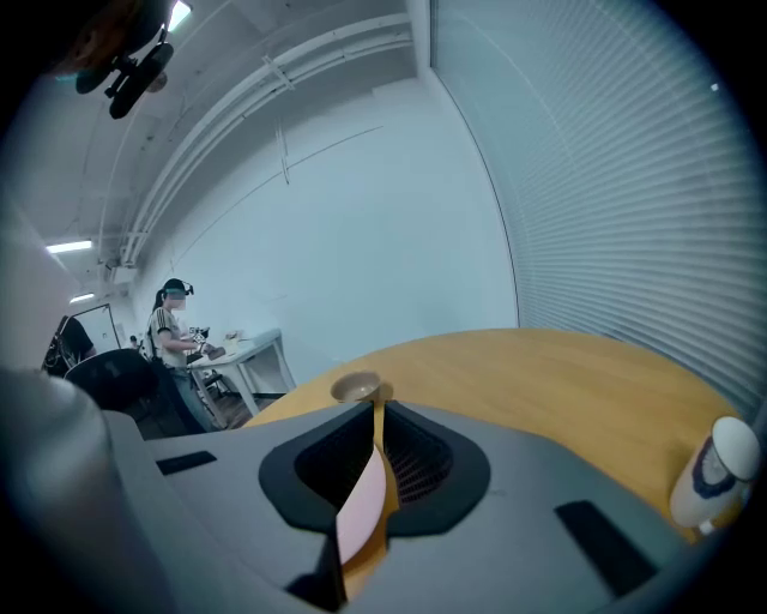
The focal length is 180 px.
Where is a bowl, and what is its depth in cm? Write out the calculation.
Position in the image: (361, 384)
Edges: (330, 389), (381, 384)
Apparent size = √((381 − 330)² + (389 − 384)²) = 51 px
True size ≈ 11.6 cm
Depth = focal length × true size / apparent size = 180 × 11.6 / 51 = 40.9 cm
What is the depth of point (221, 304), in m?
1.64
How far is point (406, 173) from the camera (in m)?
1.09
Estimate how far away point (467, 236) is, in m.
1.10
